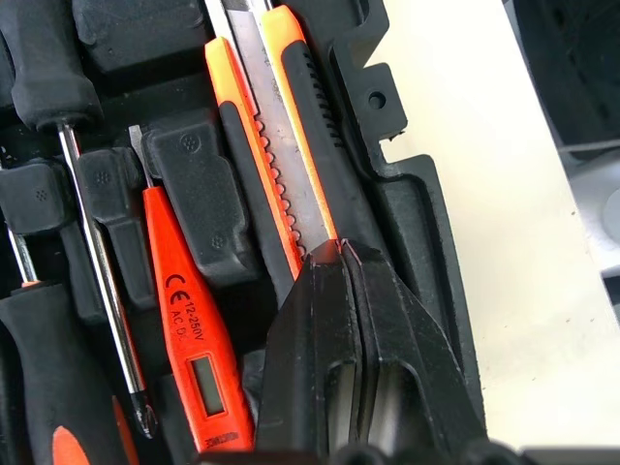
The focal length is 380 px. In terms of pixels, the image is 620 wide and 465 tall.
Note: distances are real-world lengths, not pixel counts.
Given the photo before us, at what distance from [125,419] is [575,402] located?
0.139 m

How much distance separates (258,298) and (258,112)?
0.053 metres

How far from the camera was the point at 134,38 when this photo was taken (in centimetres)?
10.3

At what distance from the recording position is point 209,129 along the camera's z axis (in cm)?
10.3

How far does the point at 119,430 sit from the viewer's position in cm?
10.6

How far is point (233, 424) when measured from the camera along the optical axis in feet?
0.340

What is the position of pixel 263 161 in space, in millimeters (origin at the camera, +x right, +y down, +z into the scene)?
(-13, -20, 104)

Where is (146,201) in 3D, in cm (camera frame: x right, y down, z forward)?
(-4.5, -0.9, 10.4)

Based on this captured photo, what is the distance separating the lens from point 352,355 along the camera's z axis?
2.38 inches

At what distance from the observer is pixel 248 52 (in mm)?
106

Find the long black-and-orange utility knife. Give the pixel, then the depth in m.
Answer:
(290,145), 0.107 m

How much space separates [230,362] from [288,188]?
51 millimetres

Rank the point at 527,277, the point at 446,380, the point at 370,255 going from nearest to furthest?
the point at 446,380 → the point at 370,255 → the point at 527,277

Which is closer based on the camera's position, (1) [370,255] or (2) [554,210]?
(1) [370,255]

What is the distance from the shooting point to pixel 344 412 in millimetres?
63

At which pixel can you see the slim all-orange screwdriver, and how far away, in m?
(184, 319), 0.104 m

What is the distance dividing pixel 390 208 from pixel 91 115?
88 millimetres

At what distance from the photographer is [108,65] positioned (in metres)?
0.105
